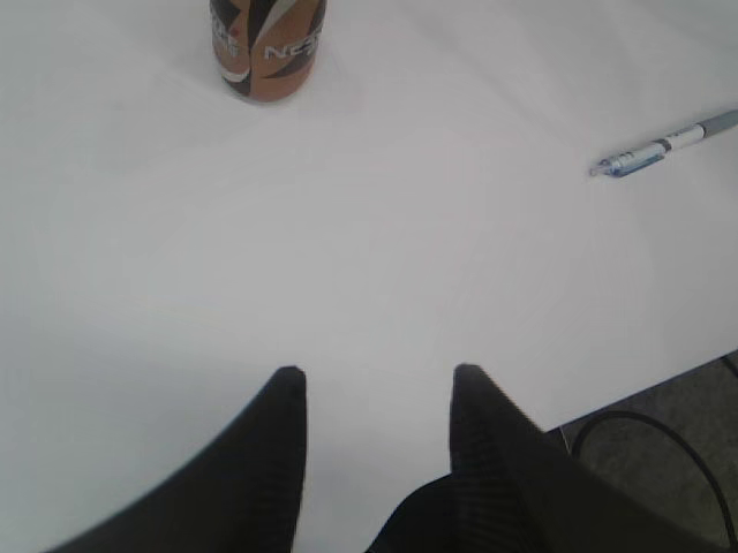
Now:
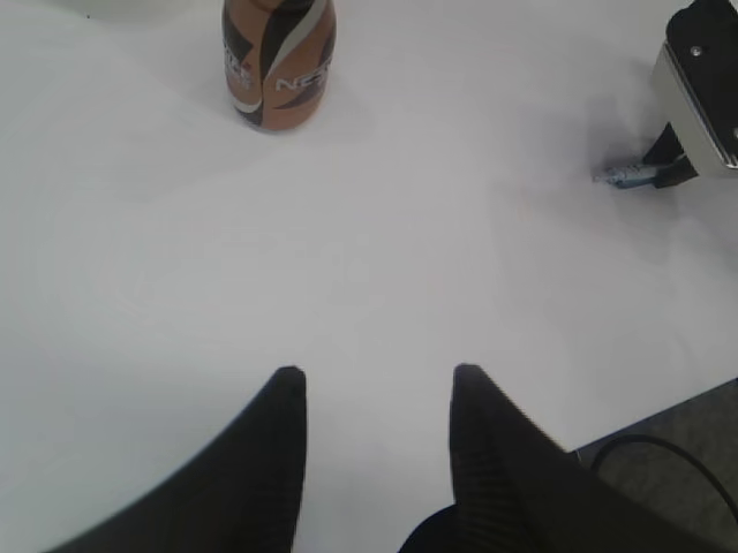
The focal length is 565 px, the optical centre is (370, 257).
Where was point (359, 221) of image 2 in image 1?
[348, 196]
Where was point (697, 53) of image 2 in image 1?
moved
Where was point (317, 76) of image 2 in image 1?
[307, 45]
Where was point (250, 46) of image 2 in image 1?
[238, 11]
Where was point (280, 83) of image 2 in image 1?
[269, 51]
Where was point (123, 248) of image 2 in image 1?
[107, 219]
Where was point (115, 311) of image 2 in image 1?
[99, 284]
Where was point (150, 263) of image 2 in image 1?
[134, 235]
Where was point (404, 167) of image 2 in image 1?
[395, 141]
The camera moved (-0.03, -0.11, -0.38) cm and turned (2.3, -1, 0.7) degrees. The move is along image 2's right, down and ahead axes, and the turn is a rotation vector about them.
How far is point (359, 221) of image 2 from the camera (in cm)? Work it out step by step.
Same point in image 1: (348, 196)
Lens distortion: small
Corrected for the turn = (348, 196) rotated by (-2.3, 1, -0.7) degrees = (357, 219)
Parallax in x = 357 - 359 = -2 px, too small to triangulate
Depth: about 35.0 cm
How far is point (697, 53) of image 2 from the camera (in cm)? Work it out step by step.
Same point in image 1: it moved, so can't triangulate
Depth: about 28.2 cm
